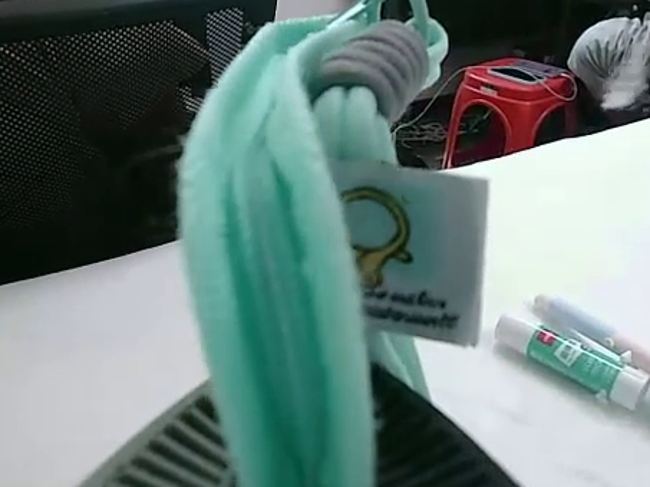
What is the direct line distance between the point at (x=7, y=142) and the pouch located at (x=277, y=315)?

49.9 cm

What's the distance to the point at (x=86, y=354) from the camera position?

36.0 cm

How much distance separates the camera from the point at (x=157, y=322)?

38.0 cm

Tell me how far into the scene the pouch located at (x=277, y=315) sits, measured from the camera.

12.2 cm

Of the point at (x=7, y=142) and the point at (x=207, y=309), which sits deeper in the scene?

The point at (x=7, y=142)

Which has the larger distance to the camera, the point at (x=270, y=331) or the point at (x=528, y=443)?

The point at (x=528, y=443)

What depth would a depth sensor at the camera report for the point at (x=65, y=369)?

35.1 cm

If I drew a straight line from the point at (x=528, y=443) to the point at (x=157, y=322), how long would it be?

21.3 cm

